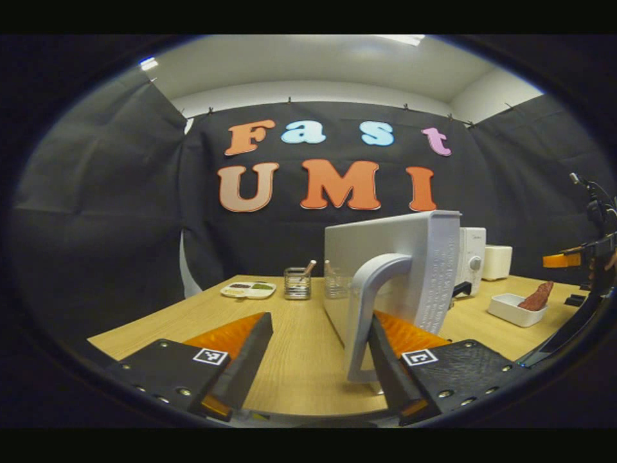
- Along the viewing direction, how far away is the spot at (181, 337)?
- 264 mm
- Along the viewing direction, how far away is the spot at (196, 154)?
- 1084 mm
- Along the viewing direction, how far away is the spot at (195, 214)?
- 1019 mm
